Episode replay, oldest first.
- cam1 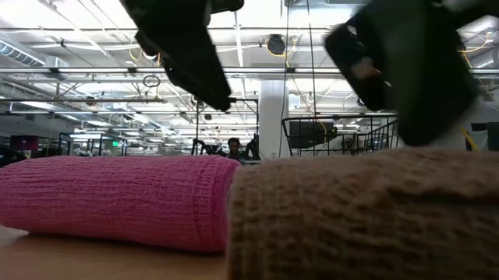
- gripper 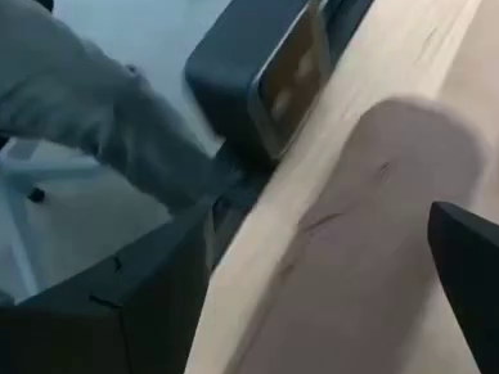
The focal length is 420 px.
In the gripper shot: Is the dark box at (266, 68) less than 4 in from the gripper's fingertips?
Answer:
yes
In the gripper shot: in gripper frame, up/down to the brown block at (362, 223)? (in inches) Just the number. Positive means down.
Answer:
+0.6
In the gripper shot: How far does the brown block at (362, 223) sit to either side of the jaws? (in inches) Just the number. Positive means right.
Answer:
+0.6
